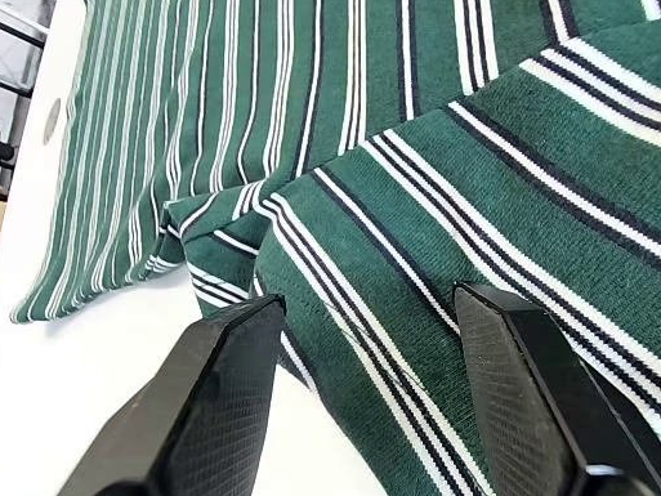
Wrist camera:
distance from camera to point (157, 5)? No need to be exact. 0.33 m
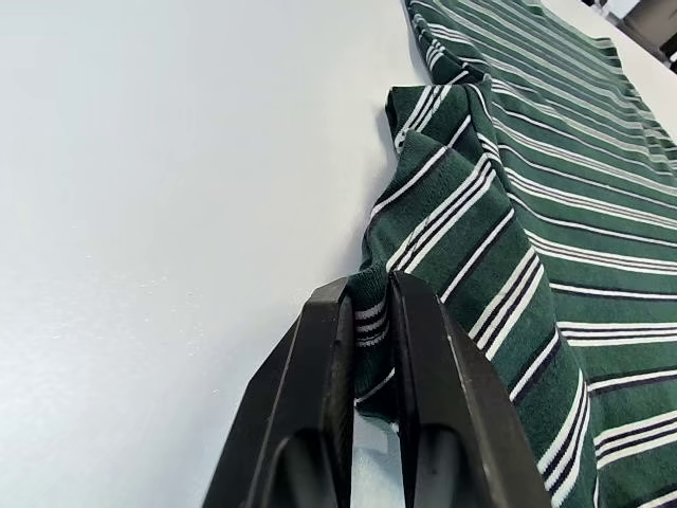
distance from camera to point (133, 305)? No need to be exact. 0.10 m
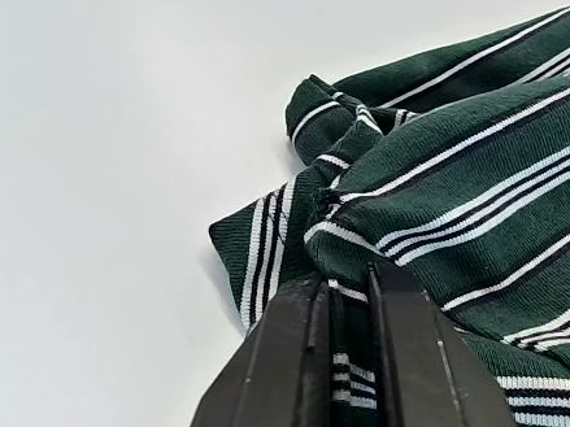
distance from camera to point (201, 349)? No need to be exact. 0.10 m
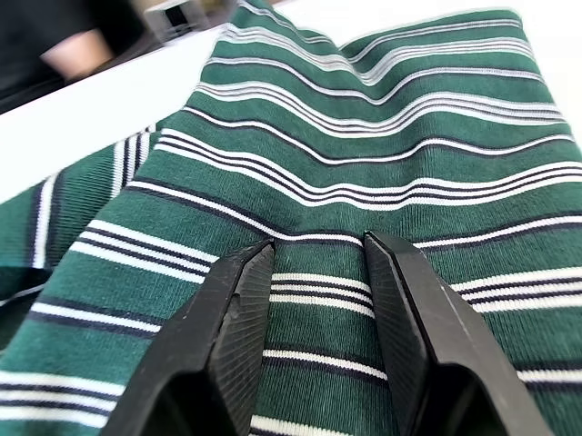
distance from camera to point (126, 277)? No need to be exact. 0.09 m
